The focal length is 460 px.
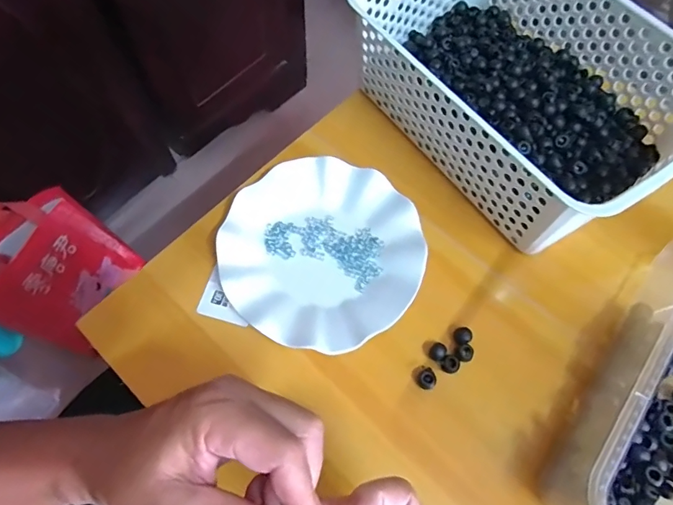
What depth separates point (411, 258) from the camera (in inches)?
16.43

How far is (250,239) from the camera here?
429 mm

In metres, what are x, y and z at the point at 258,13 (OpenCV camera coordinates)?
(-0.150, -0.457, 0.875)

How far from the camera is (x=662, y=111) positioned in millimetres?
442

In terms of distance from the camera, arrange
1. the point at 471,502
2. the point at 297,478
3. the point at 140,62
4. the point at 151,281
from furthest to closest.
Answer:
the point at 140,62
the point at 151,281
the point at 471,502
the point at 297,478

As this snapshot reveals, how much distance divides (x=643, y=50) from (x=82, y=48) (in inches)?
29.55

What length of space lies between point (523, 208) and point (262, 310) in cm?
23.7

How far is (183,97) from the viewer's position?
2.939 feet

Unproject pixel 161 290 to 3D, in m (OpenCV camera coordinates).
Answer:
(-0.162, 0.035, 0.421)

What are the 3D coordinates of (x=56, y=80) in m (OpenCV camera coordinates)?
(-0.448, -0.275, 0.721)

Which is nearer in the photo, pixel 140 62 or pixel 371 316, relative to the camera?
pixel 371 316

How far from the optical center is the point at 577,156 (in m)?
0.444

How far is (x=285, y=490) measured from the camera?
0.706 ft

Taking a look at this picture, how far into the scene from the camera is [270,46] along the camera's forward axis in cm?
95.5

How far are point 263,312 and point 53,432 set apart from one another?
0.579 ft

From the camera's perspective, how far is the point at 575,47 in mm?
479

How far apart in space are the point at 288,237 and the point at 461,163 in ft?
0.579

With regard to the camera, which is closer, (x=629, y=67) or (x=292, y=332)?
(x=292, y=332)

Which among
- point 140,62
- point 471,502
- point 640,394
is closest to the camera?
point 640,394

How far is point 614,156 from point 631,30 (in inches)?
4.56

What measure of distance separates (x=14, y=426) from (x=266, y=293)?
20.3 cm

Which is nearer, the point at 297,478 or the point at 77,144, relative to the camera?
the point at 297,478

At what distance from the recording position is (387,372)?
403 mm
